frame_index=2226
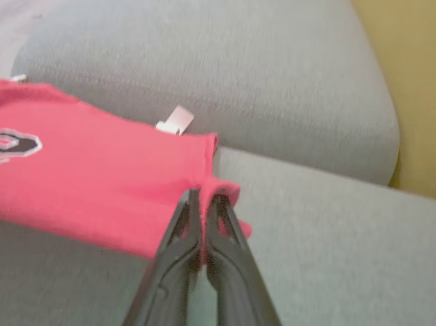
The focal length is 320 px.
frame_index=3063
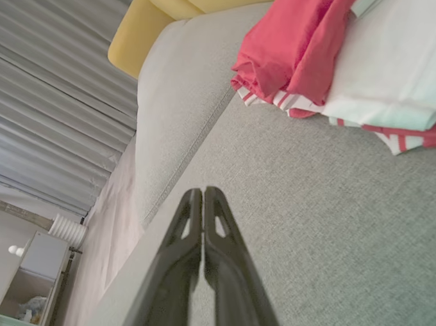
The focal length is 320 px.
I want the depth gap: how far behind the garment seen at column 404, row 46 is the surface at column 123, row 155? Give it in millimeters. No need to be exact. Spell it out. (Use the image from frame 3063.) three thousand six hundred fifty-six millimetres
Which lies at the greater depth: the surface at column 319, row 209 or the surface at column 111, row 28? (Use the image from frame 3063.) the surface at column 111, row 28
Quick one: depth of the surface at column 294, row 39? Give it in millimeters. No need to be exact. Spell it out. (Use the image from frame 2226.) four hundred ninety-eight millimetres
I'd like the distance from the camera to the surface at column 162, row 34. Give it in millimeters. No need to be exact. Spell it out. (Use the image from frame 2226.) four hundred forty-one millimetres
